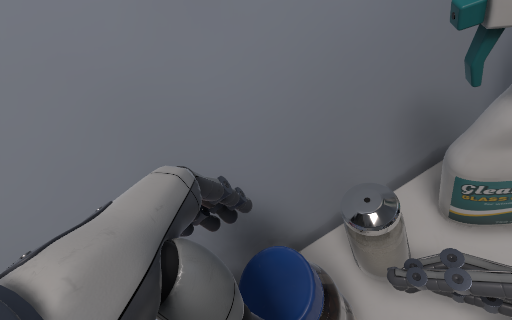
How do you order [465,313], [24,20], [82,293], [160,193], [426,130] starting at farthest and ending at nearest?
[426,130] → [465,313] → [24,20] → [160,193] → [82,293]

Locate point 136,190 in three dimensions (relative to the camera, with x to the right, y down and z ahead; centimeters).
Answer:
(-5.2, 1.3, 10.7)

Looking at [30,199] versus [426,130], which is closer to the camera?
[30,199]

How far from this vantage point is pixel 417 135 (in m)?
0.344

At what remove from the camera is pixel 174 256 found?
9.1 centimetres

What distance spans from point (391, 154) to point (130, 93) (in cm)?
32.9

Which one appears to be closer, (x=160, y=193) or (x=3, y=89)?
(x=160, y=193)

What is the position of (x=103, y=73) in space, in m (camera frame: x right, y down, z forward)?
(-0.107, -0.061, 0.175)

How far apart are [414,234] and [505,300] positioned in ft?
0.429

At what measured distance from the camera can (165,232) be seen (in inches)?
3.71

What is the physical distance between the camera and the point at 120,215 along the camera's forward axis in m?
0.089

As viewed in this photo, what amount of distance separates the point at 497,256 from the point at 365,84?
0.241 metres

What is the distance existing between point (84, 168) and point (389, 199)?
27.2 centimetres

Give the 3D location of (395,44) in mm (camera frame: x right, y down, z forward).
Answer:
(138, -114, 247)

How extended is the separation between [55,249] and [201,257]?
45 mm

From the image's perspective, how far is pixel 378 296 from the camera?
299 mm

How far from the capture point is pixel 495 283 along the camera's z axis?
0.163 meters

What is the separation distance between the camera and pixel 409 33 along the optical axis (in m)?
0.245

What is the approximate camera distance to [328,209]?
0.371m

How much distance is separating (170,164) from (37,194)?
108mm

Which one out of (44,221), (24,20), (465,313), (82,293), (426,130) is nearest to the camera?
(82,293)

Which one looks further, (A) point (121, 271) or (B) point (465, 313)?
(B) point (465, 313)

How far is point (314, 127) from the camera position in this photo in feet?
0.889
